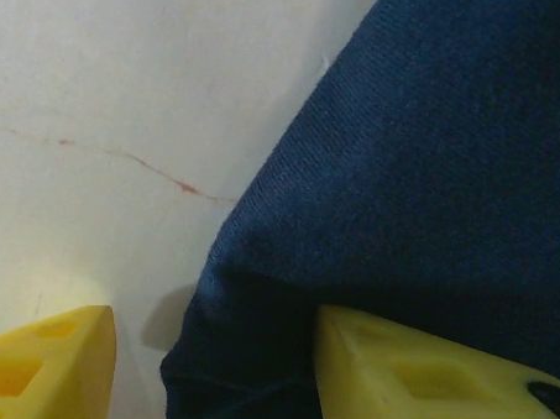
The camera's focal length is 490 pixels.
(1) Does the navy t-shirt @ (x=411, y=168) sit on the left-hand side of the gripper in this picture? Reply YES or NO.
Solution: NO
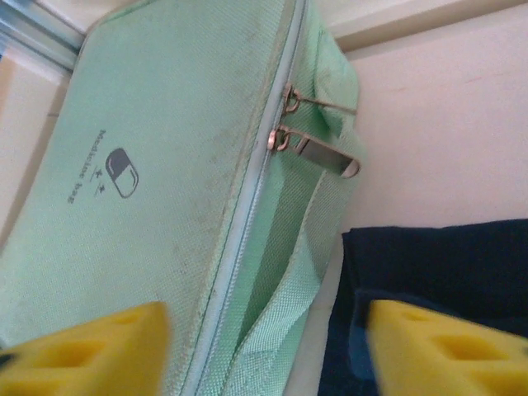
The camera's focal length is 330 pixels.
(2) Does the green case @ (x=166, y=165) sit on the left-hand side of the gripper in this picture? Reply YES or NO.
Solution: YES
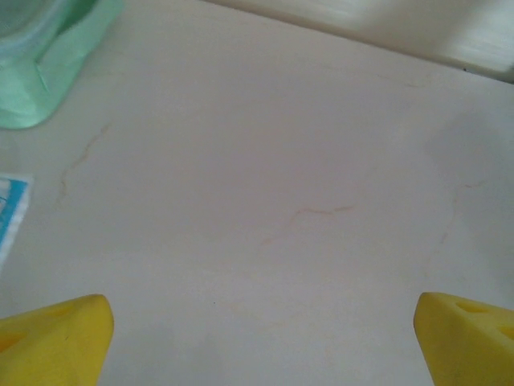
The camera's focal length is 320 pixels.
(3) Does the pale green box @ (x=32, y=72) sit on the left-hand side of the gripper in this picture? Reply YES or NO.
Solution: YES
